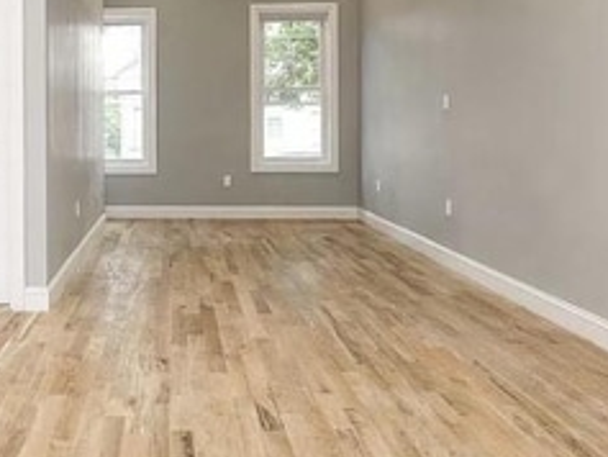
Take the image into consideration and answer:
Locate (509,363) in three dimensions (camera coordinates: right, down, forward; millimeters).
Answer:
(823, 538, 3429)

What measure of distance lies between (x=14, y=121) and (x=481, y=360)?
2624 mm

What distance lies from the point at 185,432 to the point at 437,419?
2.87 ft

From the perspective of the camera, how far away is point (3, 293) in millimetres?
4031

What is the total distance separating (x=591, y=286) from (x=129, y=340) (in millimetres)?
2158

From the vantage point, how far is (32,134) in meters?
3.86

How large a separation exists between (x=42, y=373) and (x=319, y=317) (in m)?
1.59

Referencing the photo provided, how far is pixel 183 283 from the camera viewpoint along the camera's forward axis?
480 cm

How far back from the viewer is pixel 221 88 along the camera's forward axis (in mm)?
7825

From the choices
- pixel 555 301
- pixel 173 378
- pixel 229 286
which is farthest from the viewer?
pixel 229 286

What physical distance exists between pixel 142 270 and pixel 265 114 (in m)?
3.27

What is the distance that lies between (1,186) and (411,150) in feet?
11.4

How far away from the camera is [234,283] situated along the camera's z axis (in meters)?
4.85

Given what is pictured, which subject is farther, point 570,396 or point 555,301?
point 555,301

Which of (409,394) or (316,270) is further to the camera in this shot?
(316,270)

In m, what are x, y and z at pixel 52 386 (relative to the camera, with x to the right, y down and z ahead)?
(-1.00, 0.62, 2.87)

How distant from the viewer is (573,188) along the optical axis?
3.84m

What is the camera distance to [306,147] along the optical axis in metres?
8.10

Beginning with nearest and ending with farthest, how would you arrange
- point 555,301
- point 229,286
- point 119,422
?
point 119,422 → point 555,301 → point 229,286

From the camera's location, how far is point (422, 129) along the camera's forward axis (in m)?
5.97

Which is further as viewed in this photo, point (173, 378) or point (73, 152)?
point (73, 152)

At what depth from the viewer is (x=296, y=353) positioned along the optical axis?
3.45 metres

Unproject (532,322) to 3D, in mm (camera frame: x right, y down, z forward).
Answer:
(1101, 435, 4086)
